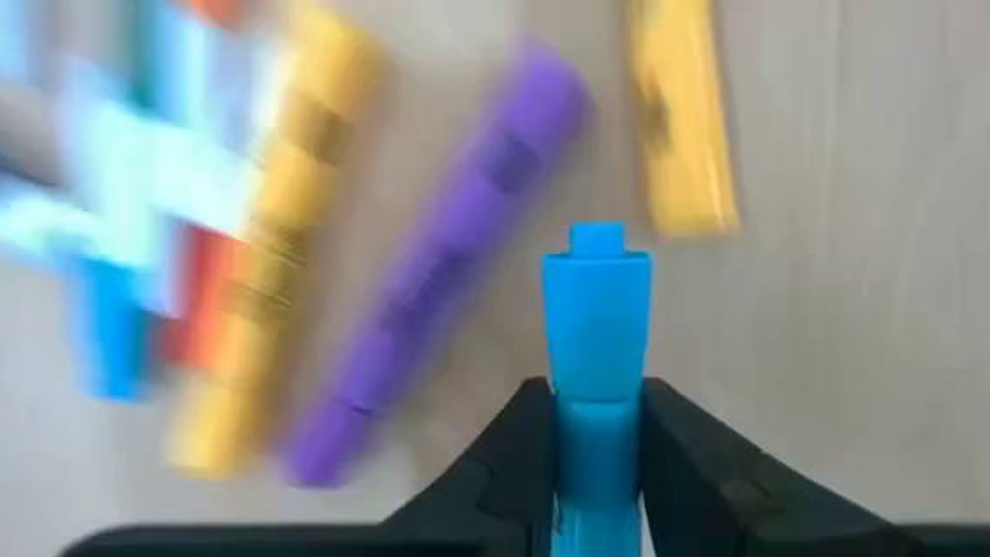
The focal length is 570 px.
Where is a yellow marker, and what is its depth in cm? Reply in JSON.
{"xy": [679, 81], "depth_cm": 12.2}
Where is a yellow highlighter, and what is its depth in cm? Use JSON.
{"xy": [339, 62], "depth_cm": 13.3}
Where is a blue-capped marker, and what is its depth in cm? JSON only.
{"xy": [596, 275], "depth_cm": 8.9}
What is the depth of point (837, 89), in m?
0.13
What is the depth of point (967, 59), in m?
0.13
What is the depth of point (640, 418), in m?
0.09
